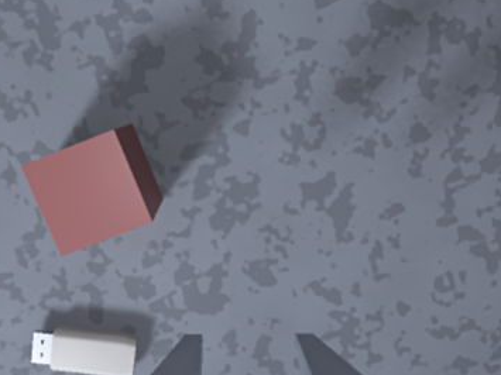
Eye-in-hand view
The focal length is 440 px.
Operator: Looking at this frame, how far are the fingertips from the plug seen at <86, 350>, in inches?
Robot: Around 3.3 in to the plug seen at <86, 350>.
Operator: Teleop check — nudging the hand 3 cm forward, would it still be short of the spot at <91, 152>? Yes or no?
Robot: no
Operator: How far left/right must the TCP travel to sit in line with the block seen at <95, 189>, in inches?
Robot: Probably 2.1 in to the left.
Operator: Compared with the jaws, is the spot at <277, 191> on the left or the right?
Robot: Right.
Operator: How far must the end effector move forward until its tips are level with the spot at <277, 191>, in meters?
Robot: About 0.050 m, forward only.
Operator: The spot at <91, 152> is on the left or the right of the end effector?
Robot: Looks like left.
